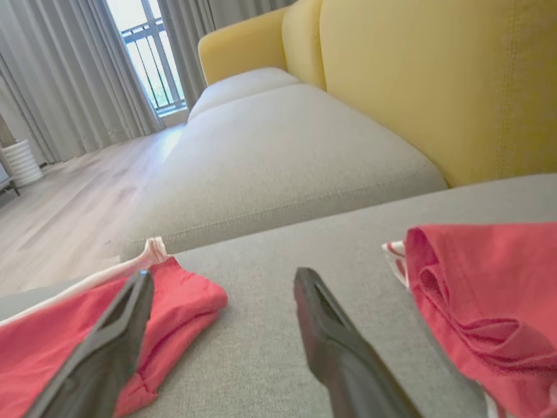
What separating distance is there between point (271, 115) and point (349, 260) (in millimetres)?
775

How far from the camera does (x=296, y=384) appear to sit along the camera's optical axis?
206 mm

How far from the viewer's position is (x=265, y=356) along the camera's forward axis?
0.749ft

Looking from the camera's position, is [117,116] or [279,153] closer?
[279,153]

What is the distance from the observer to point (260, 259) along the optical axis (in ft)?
1.148

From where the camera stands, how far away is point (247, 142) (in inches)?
31.84

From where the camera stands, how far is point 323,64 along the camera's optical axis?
150.6 centimetres

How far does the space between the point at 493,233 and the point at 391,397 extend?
0.699ft

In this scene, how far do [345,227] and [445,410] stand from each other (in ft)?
0.718

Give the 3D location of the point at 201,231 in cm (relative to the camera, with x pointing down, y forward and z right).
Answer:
(3.5, 55.6, -12.5)

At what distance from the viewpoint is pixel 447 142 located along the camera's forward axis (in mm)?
603

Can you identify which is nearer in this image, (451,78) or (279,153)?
(451,78)

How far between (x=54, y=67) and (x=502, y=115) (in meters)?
3.845

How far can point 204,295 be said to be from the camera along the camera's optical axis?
0.265 m

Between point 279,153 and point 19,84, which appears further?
point 19,84

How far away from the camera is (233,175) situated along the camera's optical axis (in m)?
0.646

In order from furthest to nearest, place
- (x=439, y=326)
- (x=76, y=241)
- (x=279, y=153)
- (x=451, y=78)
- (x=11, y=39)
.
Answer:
(x=11, y=39)
(x=76, y=241)
(x=279, y=153)
(x=451, y=78)
(x=439, y=326)

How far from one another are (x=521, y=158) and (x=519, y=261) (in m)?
0.362

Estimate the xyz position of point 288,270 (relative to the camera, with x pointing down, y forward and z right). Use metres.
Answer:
(0.056, 0.318, 0.009)

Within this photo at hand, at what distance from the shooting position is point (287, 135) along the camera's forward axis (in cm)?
80.1

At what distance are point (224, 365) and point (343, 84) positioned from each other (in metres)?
1.121

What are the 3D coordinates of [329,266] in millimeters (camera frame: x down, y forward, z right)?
(51, 313, 44)

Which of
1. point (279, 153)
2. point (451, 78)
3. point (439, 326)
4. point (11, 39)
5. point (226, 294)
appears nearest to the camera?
point (439, 326)
